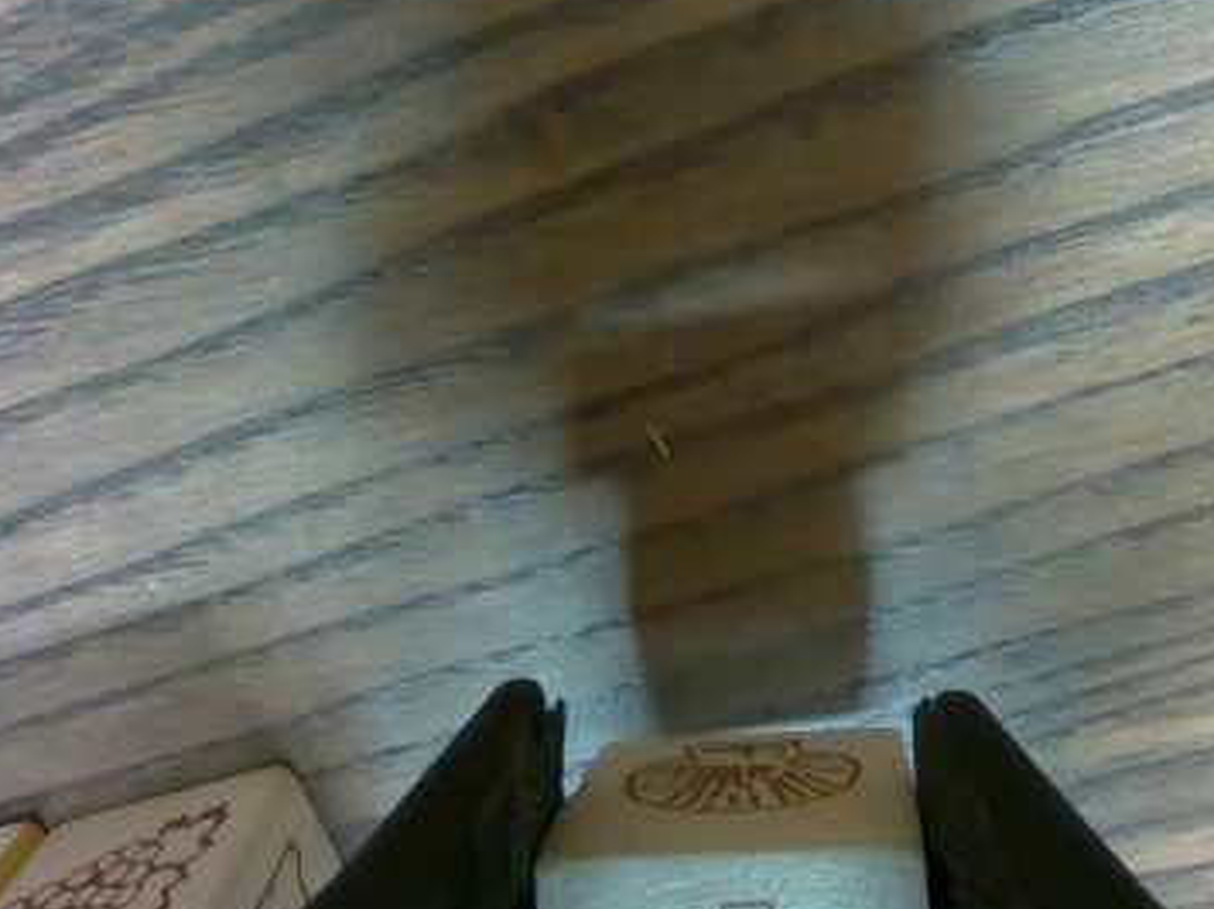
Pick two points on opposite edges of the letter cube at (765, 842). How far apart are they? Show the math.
True span ≈ 2.7 cm
Endpoints: (548, 842), (921, 842)
Span in the image = 921 - 548 = 373 px
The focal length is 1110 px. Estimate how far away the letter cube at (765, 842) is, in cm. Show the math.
Distance from the camera = focal length × true span / span in the image = 1110 × 2.7 / 373 = 8.0 cm
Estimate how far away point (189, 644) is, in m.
0.119
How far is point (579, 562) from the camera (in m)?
0.119
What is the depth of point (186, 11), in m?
0.099
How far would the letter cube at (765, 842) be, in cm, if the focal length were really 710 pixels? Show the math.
Distance from the camera = focal length × true span / span in the image = 710 × 2.7 / 373 = 5.1 cm
